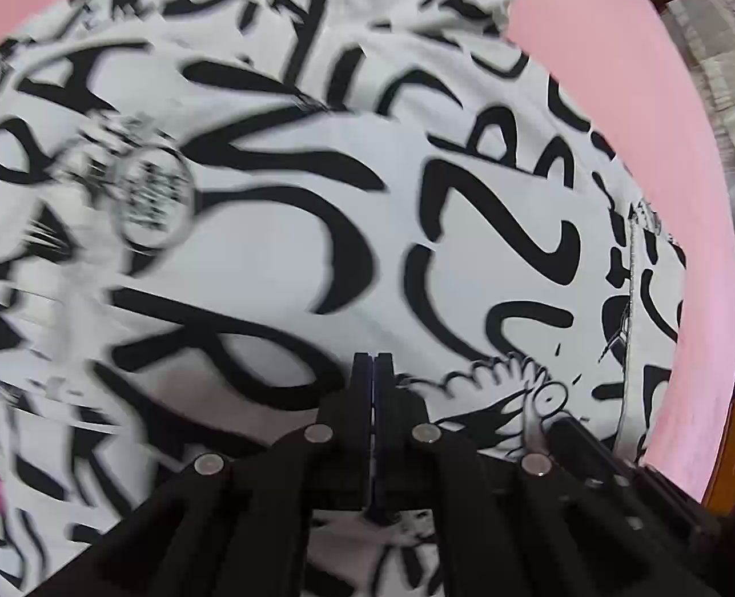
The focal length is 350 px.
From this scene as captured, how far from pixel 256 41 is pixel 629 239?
0.33 metres

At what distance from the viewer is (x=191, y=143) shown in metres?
0.17

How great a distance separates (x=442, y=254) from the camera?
20.4cm

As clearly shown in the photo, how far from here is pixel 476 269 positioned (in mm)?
207

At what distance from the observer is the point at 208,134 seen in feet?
0.57

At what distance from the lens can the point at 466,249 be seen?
208 mm

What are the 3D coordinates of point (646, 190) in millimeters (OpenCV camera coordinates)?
(291, -108, 269)

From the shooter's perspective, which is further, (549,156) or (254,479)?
(549,156)

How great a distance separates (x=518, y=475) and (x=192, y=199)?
0.19m

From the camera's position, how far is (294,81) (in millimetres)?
192

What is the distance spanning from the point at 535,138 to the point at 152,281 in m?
0.27

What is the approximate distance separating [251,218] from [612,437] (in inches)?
11.29

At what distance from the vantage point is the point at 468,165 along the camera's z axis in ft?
0.70

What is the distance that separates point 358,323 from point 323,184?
80 millimetres

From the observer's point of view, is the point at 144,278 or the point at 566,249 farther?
the point at 566,249

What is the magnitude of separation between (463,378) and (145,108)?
0.25m

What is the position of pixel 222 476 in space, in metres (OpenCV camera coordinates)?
(-0.033, 0.040, 0.067)

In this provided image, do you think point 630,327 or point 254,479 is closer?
point 254,479

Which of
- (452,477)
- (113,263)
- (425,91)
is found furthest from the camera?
(425,91)

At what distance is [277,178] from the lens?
0.18 meters

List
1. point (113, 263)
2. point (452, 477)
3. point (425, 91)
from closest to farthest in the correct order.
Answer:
point (452, 477) < point (113, 263) < point (425, 91)

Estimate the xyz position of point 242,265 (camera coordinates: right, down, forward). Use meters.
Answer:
(-0.064, -0.016, 0.171)

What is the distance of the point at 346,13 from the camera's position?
196mm
